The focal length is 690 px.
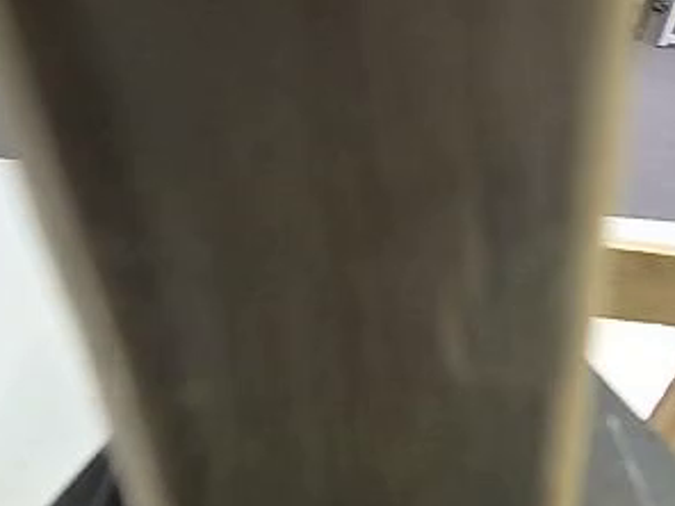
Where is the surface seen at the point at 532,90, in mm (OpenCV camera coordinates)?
(11, -9, 39)

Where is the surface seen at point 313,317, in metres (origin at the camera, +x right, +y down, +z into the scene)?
(-0.001, 0.004, 0.043)

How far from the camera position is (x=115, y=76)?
1.49 inches

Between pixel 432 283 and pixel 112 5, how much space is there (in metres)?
0.024

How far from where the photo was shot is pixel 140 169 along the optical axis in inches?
1.57

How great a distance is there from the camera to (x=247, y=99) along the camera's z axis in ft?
0.125

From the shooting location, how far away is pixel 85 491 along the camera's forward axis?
66 mm

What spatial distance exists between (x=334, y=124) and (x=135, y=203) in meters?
0.013

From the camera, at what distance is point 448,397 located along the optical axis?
0.046 m

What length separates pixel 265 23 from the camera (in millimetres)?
37

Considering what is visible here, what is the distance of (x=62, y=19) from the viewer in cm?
3.7

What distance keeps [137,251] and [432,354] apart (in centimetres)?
2.0

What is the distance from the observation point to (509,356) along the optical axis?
4.5 centimetres

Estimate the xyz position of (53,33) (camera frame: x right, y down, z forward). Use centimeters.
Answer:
(-1.5, -1.2, 3.7)

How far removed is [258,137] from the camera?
3.9cm
